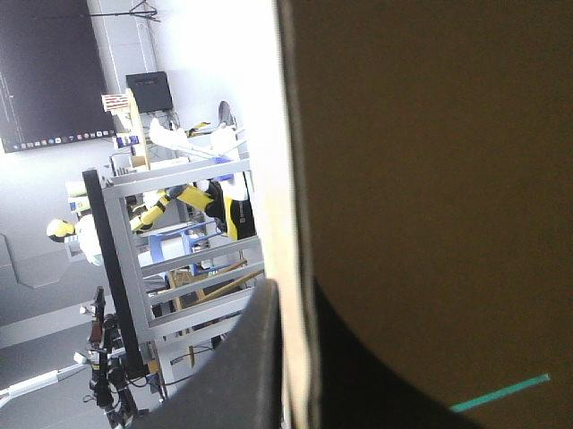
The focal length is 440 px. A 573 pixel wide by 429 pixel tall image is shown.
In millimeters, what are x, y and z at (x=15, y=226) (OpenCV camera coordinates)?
(-2513, 322, 4210)

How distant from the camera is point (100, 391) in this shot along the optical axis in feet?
6.073

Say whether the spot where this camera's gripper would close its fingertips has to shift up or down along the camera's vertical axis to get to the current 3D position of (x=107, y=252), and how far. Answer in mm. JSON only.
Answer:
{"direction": "down", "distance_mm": 180}

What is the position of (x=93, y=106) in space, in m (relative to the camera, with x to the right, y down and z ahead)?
(-1.897, -0.862, 4.472)

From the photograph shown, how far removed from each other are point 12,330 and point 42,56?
8.519 ft

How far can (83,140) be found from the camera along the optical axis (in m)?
4.445

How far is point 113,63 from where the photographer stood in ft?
15.041

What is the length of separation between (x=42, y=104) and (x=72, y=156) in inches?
21.93

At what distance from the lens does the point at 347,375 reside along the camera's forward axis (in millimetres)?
72

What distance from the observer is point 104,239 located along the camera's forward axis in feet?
5.078

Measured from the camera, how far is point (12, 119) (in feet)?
13.637

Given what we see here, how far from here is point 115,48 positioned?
458.7cm

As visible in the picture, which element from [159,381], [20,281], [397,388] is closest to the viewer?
[397,388]

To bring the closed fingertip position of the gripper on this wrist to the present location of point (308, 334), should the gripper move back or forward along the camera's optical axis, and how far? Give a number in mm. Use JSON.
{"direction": "back", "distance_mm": 33}

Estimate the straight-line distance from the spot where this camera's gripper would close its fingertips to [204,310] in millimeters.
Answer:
1612

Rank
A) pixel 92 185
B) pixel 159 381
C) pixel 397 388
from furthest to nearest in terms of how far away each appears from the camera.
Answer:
pixel 159 381 → pixel 92 185 → pixel 397 388

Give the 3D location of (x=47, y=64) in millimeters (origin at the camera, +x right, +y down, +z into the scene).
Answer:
(-2235, -1219, 4257)

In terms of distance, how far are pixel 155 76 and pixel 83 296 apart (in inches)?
94.35

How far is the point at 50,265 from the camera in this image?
4.353 meters

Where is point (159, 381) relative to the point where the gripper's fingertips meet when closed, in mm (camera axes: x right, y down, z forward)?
(-537, 793, 1823)

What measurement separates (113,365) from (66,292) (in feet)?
9.525

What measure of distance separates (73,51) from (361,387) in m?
4.952

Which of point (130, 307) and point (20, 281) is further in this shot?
point (20, 281)

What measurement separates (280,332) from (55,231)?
3.454 metres

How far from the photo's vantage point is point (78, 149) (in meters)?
4.428

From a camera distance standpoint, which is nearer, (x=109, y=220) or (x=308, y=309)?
(x=308, y=309)
